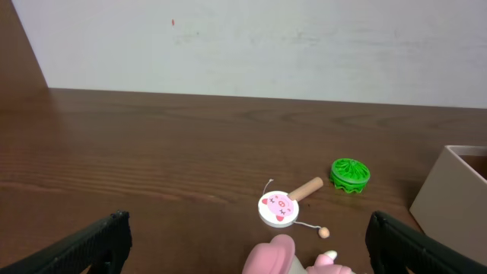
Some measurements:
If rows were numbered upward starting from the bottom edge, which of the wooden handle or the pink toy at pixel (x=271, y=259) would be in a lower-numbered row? the pink toy
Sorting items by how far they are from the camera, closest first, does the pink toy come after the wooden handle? no
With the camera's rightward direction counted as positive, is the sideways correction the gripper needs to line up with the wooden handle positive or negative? positive
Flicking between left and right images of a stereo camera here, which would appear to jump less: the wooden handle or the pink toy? the wooden handle
